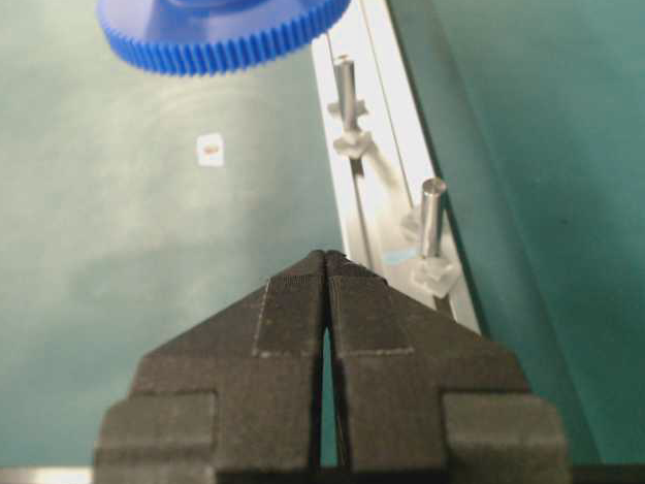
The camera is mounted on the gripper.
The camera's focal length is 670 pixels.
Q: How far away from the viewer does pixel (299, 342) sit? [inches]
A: 4.1
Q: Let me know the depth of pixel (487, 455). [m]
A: 0.078
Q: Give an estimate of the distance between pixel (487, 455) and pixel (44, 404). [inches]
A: 12.9
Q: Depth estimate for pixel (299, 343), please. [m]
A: 0.103
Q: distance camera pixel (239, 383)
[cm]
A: 8.8
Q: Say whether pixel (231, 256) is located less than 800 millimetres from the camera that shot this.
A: yes
